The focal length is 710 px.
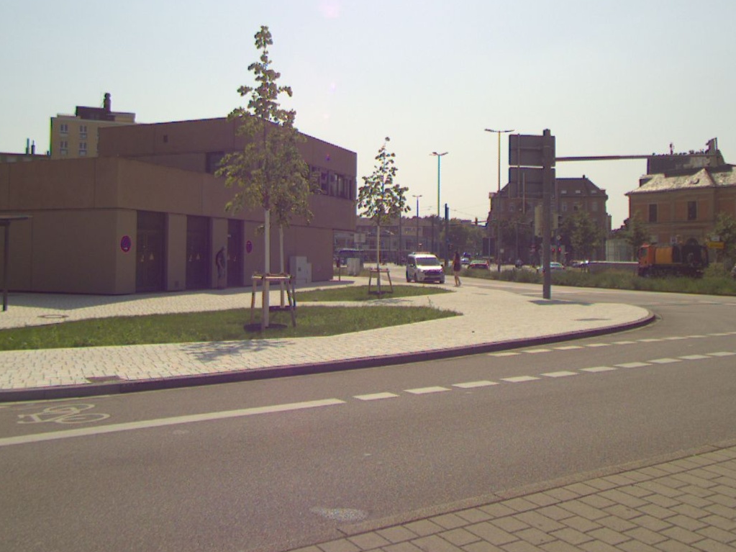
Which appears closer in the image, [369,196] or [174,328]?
[174,328]

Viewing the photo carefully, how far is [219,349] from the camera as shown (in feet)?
32.5

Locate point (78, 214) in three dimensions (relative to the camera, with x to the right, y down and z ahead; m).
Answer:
(-9.98, -2.01, 23.75)

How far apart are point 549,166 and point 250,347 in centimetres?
2027

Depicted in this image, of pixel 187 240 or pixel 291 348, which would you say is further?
pixel 187 240

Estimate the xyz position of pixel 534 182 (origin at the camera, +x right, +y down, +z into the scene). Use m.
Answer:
(6.34, -3.48, 27.63)

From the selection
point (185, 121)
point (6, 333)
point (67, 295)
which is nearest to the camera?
point (6, 333)

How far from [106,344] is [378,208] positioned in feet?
55.4

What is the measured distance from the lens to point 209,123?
32.4 m

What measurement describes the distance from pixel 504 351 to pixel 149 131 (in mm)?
27496

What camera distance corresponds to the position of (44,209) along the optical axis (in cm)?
2427

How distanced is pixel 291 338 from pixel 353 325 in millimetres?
2577

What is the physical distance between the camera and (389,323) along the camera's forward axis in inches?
561

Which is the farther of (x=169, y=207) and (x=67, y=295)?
(x=169, y=207)

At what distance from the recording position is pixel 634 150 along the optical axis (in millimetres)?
28837

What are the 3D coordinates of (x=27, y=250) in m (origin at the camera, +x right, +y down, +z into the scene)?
(-12.19, -0.87, 24.57)

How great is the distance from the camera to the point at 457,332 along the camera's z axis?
12.2 meters

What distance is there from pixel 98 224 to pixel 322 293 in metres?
7.97

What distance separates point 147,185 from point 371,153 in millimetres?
8578

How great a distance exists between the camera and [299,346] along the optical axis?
1040 cm

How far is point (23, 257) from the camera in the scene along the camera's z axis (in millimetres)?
24700

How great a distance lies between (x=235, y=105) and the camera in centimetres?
1453

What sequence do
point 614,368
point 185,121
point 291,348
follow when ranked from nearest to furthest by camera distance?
point 614,368 → point 291,348 → point 185,121
